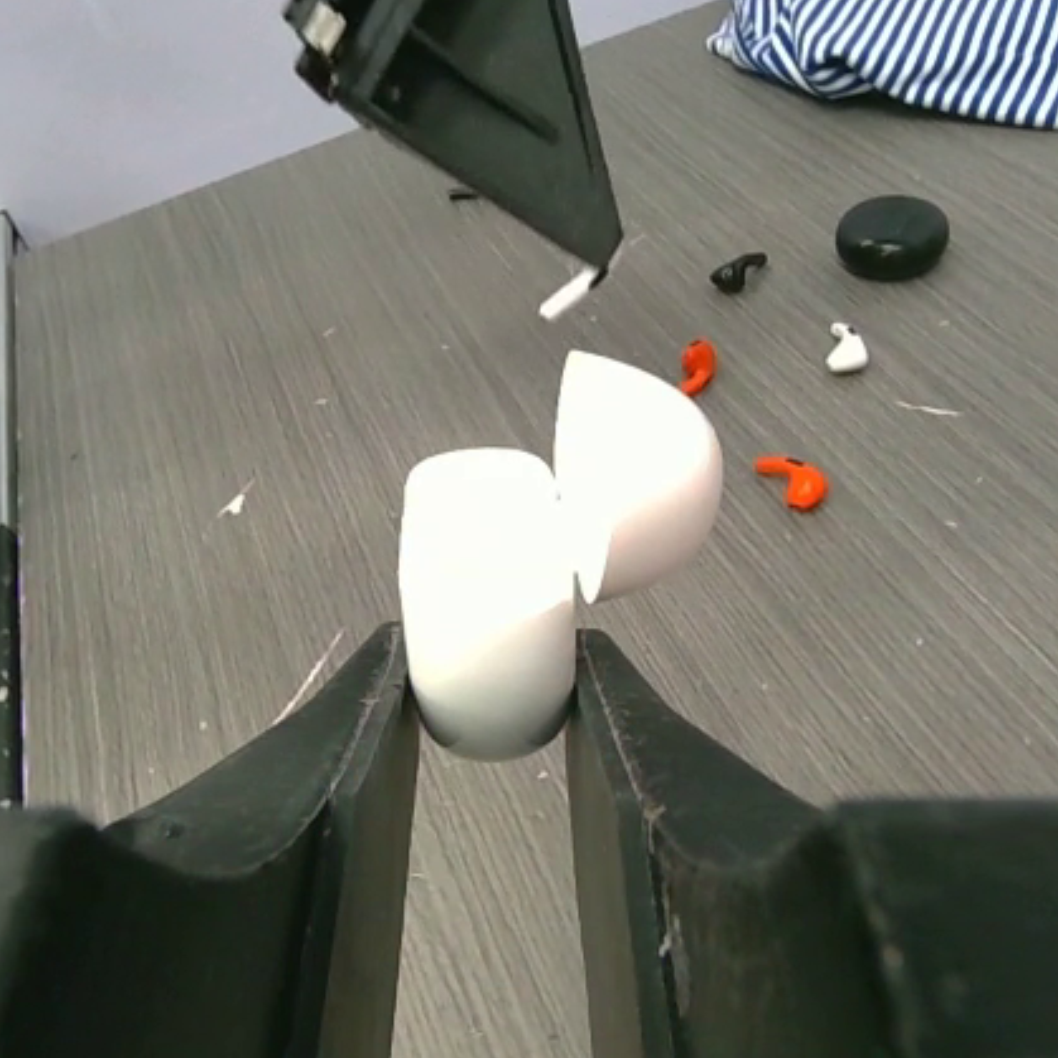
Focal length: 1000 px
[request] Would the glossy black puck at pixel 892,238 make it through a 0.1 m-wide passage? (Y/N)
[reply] Y
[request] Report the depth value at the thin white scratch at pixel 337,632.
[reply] 38 cm
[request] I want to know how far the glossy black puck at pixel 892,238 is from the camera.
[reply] 44 cm
